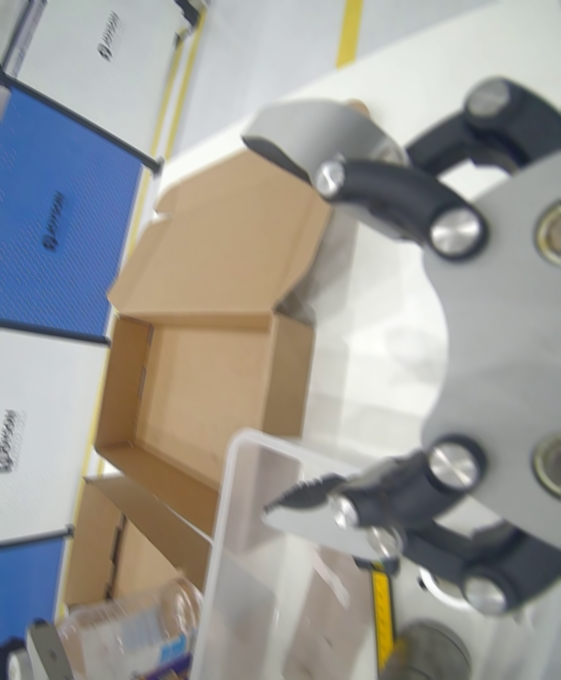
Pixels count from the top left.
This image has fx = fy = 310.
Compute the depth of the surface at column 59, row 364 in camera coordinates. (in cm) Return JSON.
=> {"result_cm": 201.0}
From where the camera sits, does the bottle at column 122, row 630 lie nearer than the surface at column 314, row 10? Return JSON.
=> {"result": true}
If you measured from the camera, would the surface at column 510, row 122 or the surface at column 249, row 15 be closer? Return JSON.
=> {"result": "surface at column 510, row 122"}
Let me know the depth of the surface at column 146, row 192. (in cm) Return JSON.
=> {"result_cm": 237.7}
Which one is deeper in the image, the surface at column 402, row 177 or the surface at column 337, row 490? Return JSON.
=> {"result": "surface at column 337, row 490"}
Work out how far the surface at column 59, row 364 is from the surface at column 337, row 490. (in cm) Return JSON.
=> {"result_cm": 249.4}
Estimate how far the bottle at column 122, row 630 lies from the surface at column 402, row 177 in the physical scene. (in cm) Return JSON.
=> {"result_cm": 35.3}
